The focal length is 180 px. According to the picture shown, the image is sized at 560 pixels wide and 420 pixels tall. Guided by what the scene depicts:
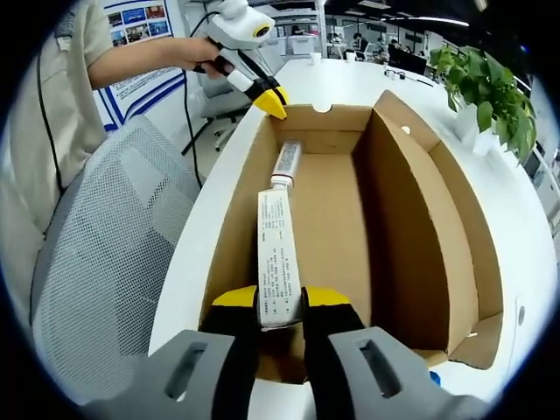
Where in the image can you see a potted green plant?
(486, 88)

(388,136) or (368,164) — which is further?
(368,164)

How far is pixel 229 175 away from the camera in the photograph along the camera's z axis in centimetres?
28.9

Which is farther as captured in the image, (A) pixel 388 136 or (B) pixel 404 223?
(A) pixel 388 136

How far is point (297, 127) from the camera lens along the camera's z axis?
25.5cm

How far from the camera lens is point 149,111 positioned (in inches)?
45.00

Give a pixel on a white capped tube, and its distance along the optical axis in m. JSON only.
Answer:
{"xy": [287, 157], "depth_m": 0.248}

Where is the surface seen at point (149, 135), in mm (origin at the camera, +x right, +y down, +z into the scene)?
(-199, -108, 210)

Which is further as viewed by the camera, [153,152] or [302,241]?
[153,152]

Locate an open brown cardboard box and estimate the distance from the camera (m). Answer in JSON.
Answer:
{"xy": [411, 219], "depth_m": 0.130}

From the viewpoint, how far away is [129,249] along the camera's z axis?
0.183 metres

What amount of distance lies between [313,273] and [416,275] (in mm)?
101

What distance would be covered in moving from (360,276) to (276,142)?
219 mm

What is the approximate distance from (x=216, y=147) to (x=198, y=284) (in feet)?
5.533

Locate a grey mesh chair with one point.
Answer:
[115, 254]

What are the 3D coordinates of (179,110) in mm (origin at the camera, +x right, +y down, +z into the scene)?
(-1055, -1001, 1524)

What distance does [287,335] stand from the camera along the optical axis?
141 mm

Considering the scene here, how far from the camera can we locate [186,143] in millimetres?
1774

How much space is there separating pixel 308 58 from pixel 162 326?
224.0 cm

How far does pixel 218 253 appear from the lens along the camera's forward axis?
11.4cm

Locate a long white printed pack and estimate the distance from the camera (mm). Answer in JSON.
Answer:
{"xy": [278, 254], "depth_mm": 126}

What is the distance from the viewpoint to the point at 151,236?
0.220 metres
